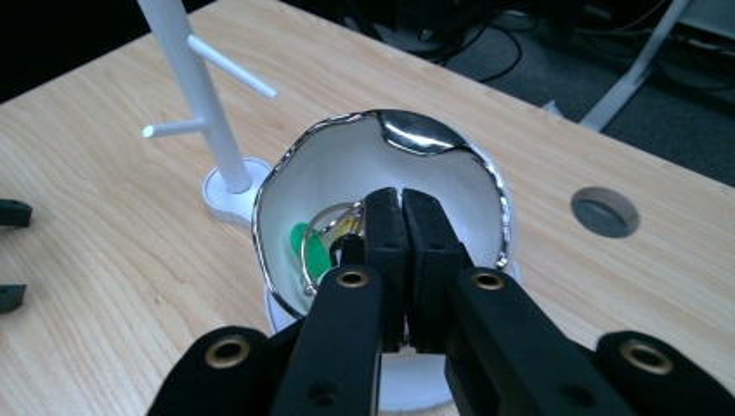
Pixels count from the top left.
Less than 500 millimetres from the camera: is that where point column 539, row 198 is?
=> yes
Please tell me the depth of point column 609, row 155 as seen from the camera.
=> about 326 millimetres
Guess how far point column 526, row 39 is from the lens.
=> about 1602 millimetres
depth from camera for point column 560, row 92
=> about 1390 millimetres
What's the distance from my viewpoint to point column 378, row 32?
=> about 1547 millimetres
